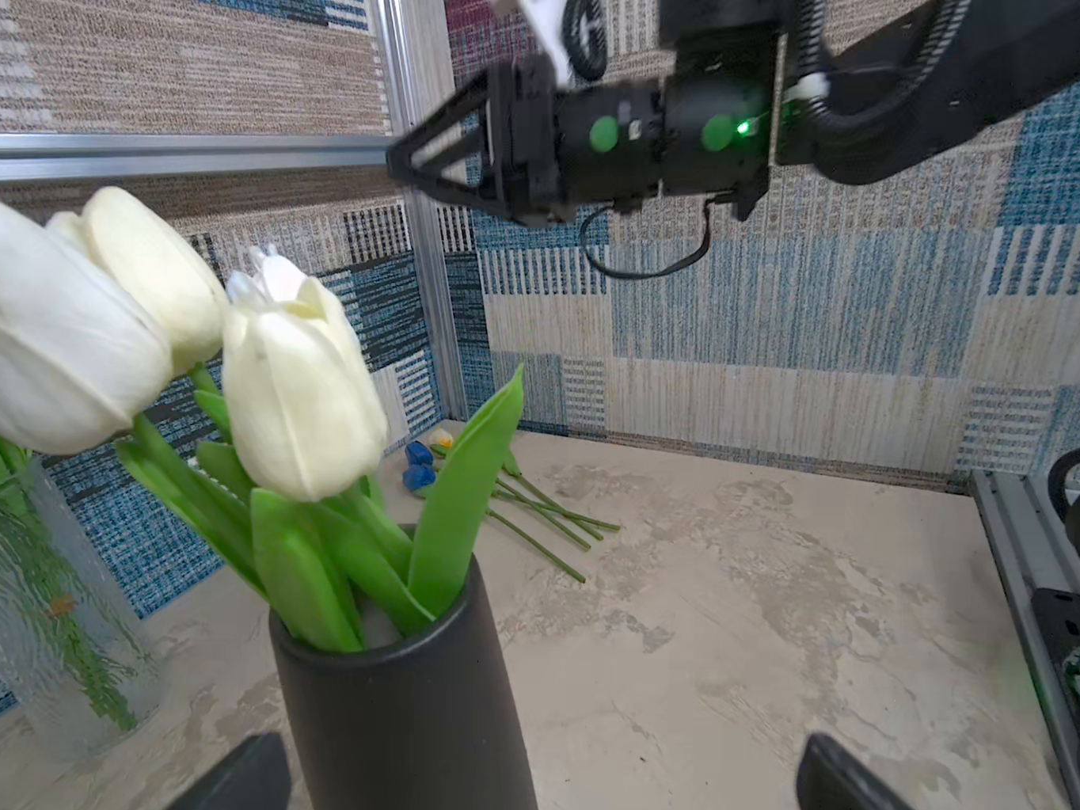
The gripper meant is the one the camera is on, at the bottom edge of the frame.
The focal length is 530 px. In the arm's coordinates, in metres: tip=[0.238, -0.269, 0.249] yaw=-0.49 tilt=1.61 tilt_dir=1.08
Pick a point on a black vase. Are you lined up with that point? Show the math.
Black vase: at (413, 781)
Where the gripper would land if lowered vertically: below the image
Offset right in the image ≈ -0.048 m
Offset up in the image ≈ 0.054 m
Image right, in the arm's axes = (cos(yaw), sin(yaw)) = (cos(-0.49), sin(-0.49)) = (0.882, -0.471)
Image up, in the arm's axes = (-sin(yaw), cos(yaw)) = (0.471, 0.882)
Move = offset right * image right + offset up * image up = -0.048 * (0.882, -0.471) + 0.054 * (0.471, 0.882) = (-0.017, 0.070) m
Goal = tip + move = (0.238, -0.269) + (-0.017, 0.070) = (0.221, -0.199) m
Distance to move = sqrt((-0.017)^2 + 0.070^2) = 0.072 m
Lined up (within 0.02 m)? 0.072 >= 0.02, so no
